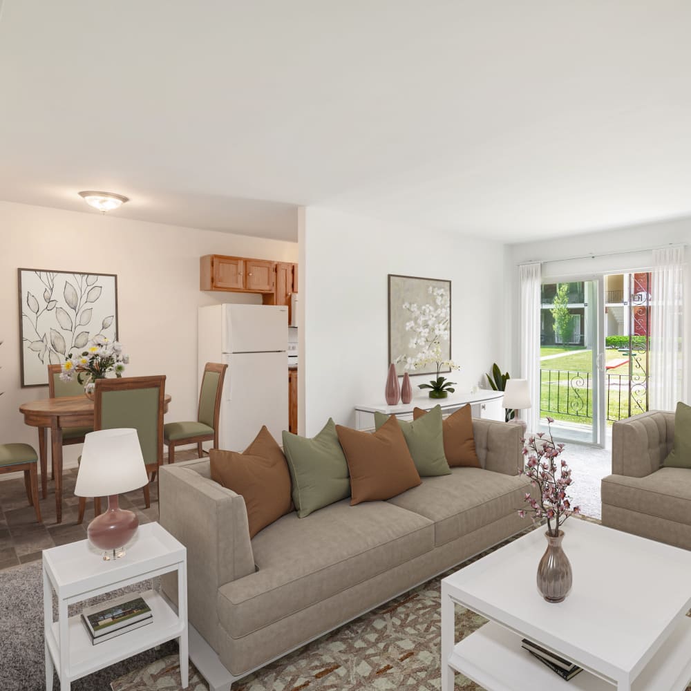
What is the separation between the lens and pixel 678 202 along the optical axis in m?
4.53

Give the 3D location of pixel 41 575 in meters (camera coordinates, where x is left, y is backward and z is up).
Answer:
(1.73, -2.80, -1.30)

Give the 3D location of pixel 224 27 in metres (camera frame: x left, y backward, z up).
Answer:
(0.46, -1.90, 1.22)

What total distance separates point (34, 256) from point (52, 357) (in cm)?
99

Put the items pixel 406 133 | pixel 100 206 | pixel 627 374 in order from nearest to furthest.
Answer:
pixel 406 133, pixel 100 206, pixel 627 374

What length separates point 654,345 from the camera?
5.35 m

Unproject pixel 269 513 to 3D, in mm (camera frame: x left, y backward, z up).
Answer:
(359, -2344, -798)

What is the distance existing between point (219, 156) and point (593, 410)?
16.8 ft

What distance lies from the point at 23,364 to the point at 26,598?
279 cm

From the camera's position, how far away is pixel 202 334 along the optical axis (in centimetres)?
572

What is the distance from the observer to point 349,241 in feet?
16.6

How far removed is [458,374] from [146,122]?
15.0 ft

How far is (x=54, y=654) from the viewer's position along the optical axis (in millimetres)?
1782

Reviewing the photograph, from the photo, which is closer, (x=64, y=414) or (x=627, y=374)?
(x=64, y=414)

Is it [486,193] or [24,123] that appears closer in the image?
[24,123]

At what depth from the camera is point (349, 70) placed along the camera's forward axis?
2229mm

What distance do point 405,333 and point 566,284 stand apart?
91.3 inches

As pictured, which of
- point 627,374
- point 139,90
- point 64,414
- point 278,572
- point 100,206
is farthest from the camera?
point 627,374

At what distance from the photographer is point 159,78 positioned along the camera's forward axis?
229 centimetres

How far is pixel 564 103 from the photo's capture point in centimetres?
256

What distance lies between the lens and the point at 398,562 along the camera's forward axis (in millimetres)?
2330

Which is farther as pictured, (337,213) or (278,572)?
(337,213)

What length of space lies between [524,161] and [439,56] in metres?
1.56
